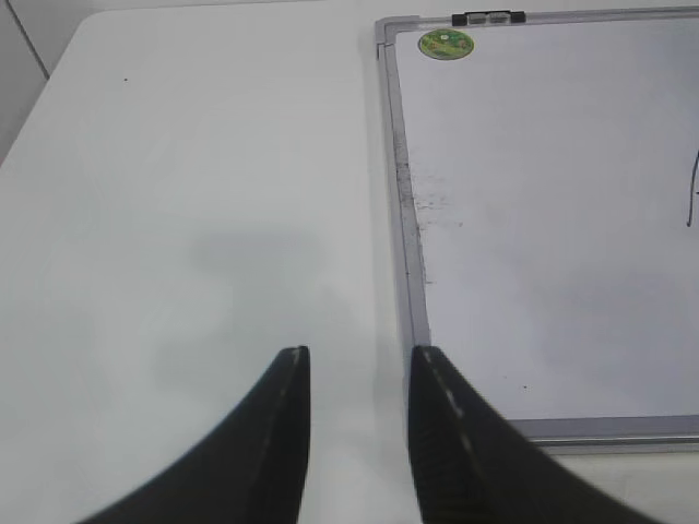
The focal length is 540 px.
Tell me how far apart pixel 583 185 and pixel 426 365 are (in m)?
0.363

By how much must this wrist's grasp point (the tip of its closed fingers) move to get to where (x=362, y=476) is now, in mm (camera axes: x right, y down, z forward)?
(4, 93, 178)

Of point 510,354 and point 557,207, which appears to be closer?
point 510,354

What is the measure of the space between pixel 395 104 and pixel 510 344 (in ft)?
0.825

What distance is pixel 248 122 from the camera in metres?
0.494

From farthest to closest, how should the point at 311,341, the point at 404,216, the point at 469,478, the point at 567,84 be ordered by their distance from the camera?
the point at 567,84
the point at 404,216
the point at 311,341
the point at 469,478

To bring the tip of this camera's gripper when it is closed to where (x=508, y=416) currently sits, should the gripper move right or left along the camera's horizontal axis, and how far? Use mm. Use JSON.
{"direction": "right", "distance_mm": 89}

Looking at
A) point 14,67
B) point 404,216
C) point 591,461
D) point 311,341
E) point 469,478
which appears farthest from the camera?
point 14,67

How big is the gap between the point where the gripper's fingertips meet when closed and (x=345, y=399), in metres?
0.214

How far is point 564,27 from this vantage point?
55.3cm

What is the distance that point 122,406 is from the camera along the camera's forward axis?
0.329m

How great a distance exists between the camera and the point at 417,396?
10.4 cm

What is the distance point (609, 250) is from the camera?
0.380 m

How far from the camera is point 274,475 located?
7.6cm

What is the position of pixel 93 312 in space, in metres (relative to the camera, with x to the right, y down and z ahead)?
(-0.176, 0.048, 0.373)

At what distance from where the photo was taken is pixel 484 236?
392mm

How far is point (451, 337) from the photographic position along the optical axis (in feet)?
1.125

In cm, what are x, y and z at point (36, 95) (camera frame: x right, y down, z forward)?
(-35.7, -16.9, 61.9)

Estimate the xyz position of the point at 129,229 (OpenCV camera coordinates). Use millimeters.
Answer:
(-171, -11, 419)

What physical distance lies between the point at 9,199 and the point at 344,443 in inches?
13.49

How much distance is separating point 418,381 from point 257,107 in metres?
0.445

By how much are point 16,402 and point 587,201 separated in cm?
41.2

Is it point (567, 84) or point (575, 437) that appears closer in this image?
point (575, 437)

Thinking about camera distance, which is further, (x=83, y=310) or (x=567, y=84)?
(x=567, y=84)

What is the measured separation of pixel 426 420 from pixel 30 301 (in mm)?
370

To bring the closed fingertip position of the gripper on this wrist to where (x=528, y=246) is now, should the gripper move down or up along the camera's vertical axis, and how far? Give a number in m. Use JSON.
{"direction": "up", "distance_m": 0.033}

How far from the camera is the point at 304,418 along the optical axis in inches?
4.22
